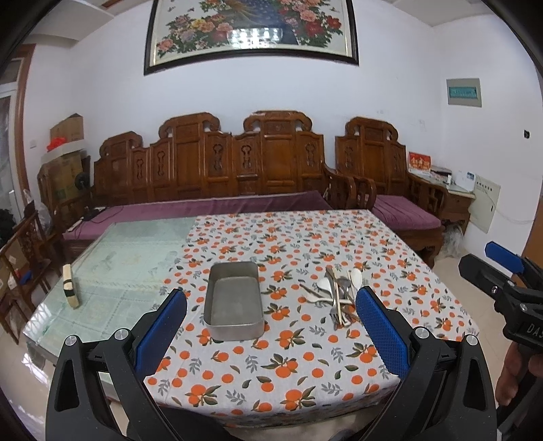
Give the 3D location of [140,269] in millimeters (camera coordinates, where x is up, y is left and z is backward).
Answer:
(-130, 436, -589)

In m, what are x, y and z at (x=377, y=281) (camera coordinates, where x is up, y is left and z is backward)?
(-0.144, -0.301, -0.527)

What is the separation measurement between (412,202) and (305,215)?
3.879ft

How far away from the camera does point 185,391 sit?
26.8 centimetres

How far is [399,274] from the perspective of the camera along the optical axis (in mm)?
542

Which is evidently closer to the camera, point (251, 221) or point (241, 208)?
point (251, 221)

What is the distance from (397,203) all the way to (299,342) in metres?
1.418

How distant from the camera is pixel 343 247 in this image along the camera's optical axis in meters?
0.693

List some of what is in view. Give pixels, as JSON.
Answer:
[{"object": "glass-topped table", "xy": [136, 250]}]

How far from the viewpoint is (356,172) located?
1557mm

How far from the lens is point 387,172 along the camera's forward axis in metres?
1.546

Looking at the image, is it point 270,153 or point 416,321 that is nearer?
point 416,321

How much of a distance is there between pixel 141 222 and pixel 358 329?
3.391 feet

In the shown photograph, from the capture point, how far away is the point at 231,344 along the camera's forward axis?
14.74 inches

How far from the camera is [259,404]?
0.259 m

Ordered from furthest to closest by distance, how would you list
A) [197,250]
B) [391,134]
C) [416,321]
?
[391,134], [197,250], [416,321]

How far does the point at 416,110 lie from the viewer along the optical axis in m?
1.380

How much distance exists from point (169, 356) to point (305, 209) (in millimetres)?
1129
